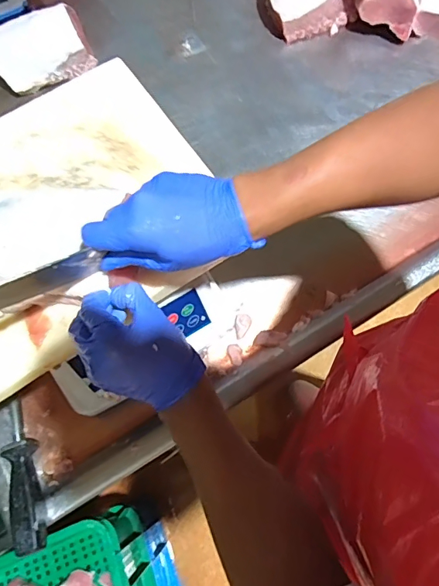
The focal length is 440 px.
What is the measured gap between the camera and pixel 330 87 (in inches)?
30.39

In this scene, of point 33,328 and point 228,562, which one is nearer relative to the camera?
point 228,562

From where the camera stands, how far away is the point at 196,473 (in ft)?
1.221

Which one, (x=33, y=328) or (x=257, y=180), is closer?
(x=257, y=180)

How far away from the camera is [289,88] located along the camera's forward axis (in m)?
0.759

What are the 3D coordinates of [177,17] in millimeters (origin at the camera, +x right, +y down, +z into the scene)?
(-78, -527, 848)

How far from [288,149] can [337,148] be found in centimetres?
41.3

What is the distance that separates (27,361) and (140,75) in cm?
57.2

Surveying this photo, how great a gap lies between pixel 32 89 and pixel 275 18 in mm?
454

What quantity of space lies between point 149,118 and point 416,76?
54.8cm

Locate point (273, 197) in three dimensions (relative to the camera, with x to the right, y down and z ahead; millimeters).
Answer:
(44, -77, 350)

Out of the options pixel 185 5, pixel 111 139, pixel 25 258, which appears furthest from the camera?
pixel 185 5

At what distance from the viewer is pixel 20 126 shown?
0.547 meters

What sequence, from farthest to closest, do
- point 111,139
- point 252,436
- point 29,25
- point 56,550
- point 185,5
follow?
1. point 252,436
2. point 56,550
3. point 185,5
4. point 29,25
5. point 111,139

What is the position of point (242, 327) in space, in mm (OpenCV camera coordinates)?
(34, 49, 624)

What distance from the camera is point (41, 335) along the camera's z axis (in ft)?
1.465

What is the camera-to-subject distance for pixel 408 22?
0.773 metres

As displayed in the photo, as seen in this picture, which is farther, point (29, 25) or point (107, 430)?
point (29, 25)

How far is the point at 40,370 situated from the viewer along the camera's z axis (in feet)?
1.454

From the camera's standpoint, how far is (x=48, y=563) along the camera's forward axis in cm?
106.1

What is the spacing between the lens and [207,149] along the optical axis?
2.396 feet

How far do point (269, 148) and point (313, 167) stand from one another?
408 millimetres

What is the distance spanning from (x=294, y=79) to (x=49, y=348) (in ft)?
2.033
